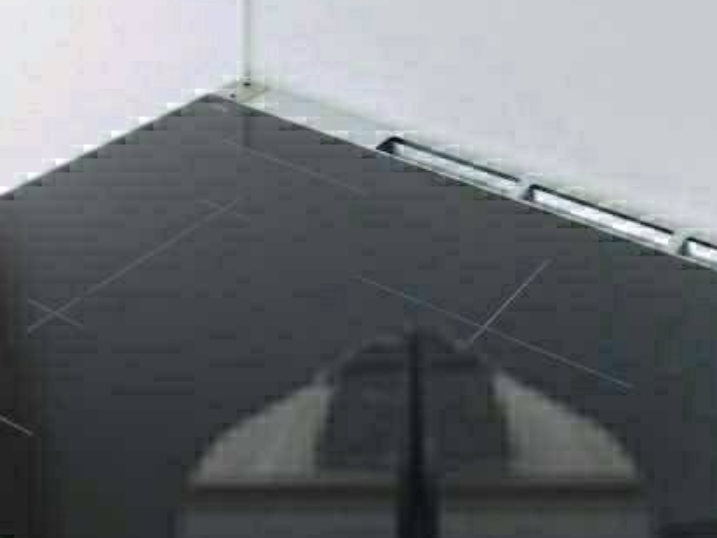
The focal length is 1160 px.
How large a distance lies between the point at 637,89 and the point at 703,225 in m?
0.12

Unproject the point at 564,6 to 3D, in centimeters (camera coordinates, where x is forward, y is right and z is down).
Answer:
(91.8, 16.3, -20.8)

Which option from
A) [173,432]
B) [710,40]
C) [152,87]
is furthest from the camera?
[152,87]

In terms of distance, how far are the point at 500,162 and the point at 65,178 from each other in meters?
0.36

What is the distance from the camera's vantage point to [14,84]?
4.060 feet

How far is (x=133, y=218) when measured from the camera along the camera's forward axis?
0.88 m

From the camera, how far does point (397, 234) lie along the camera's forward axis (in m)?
0.89

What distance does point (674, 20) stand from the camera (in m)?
0.88

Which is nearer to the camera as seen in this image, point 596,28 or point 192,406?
point 192,406

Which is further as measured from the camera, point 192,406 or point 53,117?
point 53,117

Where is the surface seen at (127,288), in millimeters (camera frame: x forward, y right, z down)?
(798, -156, 13)

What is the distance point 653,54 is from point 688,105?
0.05 meters

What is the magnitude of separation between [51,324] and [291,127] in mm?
341

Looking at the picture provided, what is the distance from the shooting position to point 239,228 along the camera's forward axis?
2.873 ft

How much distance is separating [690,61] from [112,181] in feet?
1.50

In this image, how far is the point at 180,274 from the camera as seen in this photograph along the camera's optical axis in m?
0.82

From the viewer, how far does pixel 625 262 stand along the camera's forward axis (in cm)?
88.5

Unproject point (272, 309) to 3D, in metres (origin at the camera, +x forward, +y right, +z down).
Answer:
(0.791, -0.058, 0.027)

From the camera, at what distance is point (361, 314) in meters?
0.79

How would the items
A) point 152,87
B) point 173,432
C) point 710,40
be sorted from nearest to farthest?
point 173,432
point 710,40
point 152,87

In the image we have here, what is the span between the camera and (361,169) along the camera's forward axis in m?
0.97

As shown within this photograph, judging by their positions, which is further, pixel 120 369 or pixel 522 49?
pixel 522 49

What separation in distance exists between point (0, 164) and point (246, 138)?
38.6cm
